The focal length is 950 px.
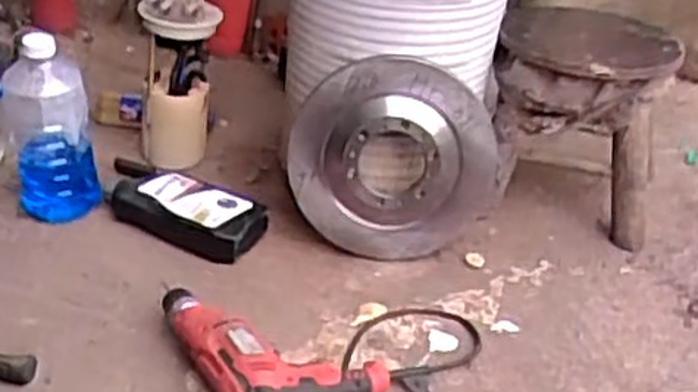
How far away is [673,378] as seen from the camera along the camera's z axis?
1193 millimetres

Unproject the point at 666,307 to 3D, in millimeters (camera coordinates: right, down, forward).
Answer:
(436, 154, 1313)

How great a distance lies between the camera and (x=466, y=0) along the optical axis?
4.586 feet

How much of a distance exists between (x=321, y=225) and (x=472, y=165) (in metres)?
0.235

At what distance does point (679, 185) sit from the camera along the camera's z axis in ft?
5.314

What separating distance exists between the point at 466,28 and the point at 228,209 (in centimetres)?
45.5

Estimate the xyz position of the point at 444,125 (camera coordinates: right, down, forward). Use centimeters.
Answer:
(13.3, -9.8, 133.1)

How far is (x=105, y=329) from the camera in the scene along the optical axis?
3.836 ft

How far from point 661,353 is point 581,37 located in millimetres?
479

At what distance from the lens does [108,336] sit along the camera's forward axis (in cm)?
115.4

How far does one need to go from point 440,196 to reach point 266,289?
28.3cm

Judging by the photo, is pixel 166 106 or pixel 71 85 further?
pixel 166 106

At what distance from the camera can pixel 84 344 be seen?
1129 mm

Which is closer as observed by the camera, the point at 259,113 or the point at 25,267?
the point at 25,267

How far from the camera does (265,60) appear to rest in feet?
6.583

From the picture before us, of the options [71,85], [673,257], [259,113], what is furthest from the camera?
[259,113]

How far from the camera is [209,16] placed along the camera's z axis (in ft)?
4.740

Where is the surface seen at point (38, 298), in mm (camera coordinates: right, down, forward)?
(-404, 134, 1219)

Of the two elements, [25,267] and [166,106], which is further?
[166,106]

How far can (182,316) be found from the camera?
1.162 meters

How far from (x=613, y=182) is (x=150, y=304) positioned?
28.47 inches

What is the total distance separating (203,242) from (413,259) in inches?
11.97

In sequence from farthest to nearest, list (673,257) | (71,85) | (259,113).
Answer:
1. (259,113)
2. (673,257)
3. (71,85)
